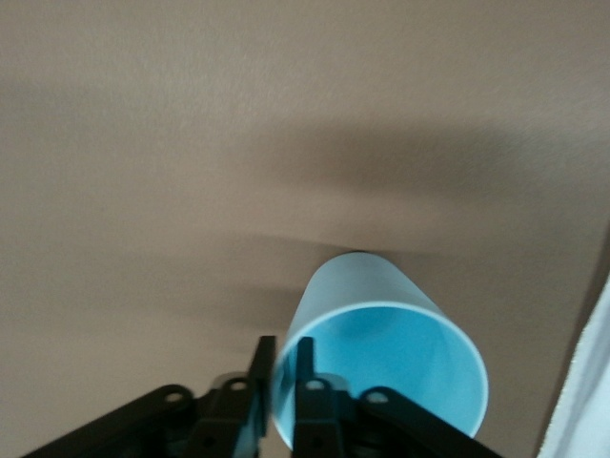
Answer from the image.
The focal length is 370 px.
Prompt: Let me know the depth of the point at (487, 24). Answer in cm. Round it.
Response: That's 17cm.

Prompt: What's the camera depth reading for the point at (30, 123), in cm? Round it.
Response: It's about 19cm away.

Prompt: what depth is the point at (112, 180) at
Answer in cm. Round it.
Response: Roughly 20cm.

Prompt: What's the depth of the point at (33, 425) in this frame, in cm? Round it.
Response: The camera is 24cm from the point at (33, 425).

